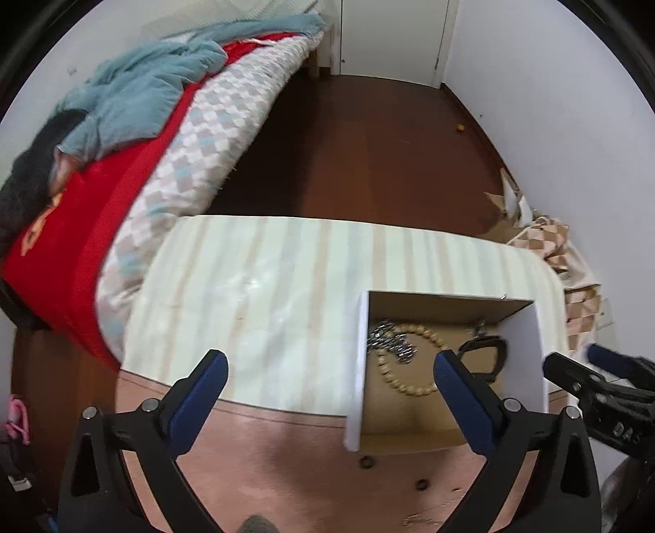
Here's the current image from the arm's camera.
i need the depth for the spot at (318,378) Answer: About 0.224 m
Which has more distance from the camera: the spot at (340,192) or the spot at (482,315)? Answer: The spot at (340,192)
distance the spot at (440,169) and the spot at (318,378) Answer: About 1.136 m
